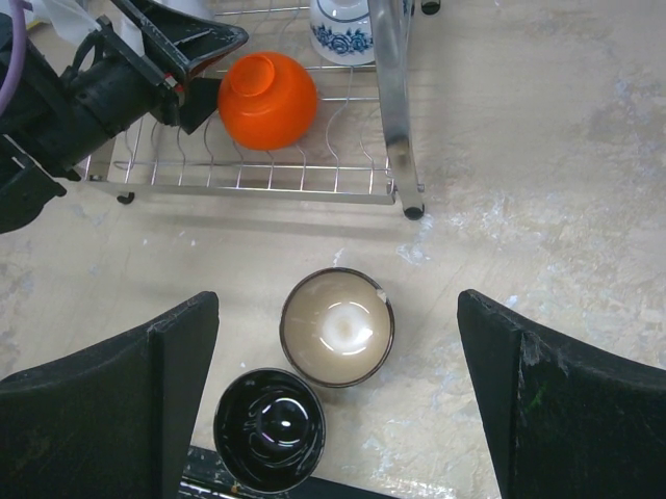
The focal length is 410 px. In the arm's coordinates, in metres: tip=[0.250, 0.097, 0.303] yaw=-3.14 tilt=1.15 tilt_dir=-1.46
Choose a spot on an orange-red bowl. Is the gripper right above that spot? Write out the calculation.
Orange-red bowl: pixel (266, 99)
Going straight down, the gripper lands at: (407, 336)
Error right in the picture: about -0.122 m
Error up in the picture: about 0.231 m
Picture right, in the arm's axes = (cos(yaw), sin(yaw)) = (cos(-3.14), sin(-3.14)) = (-1.000, -0.002)
Picture up, in the arm's axes = (-sin(yaw), cos(yaw)) = (0.002, -1.000)
Move = error right * picture right + error up * picture up = -0.122 * (-1.000, -0.002) + 0.231 * (0.002, -1.000) = (0.122, -0.231) m
Goal = tip + move = (0.250, 0.097) + (0.122, -0.231) = (0.372, -0.134) m
Length of the move = sqrt(0.122^2 + (-0.231)^2) = 0.261 m
Lined up (within 0.02 m)? 0.261 >= 0.02, so no
